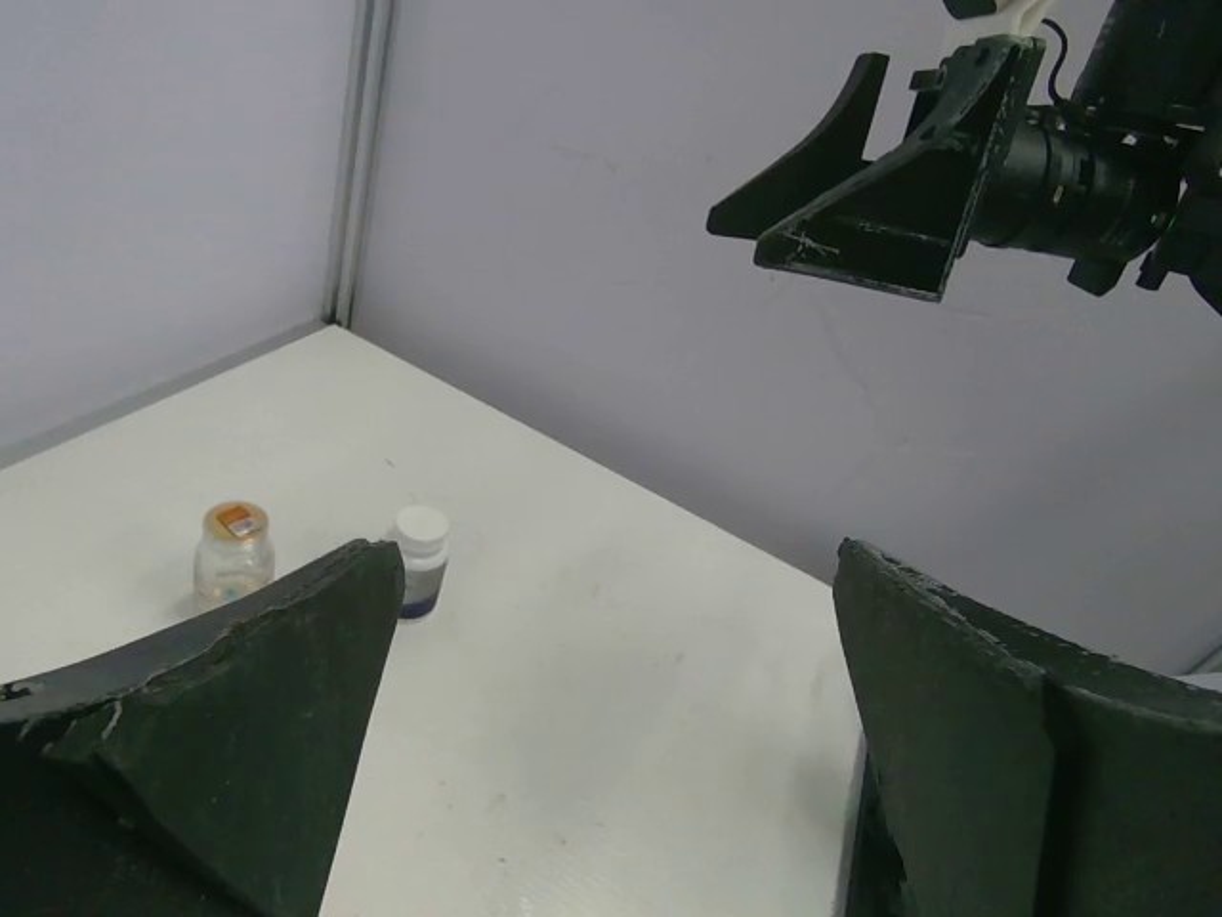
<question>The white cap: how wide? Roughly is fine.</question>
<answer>0.04 metres</answer>
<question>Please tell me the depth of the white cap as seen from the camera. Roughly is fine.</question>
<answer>0.55 metres</answer>
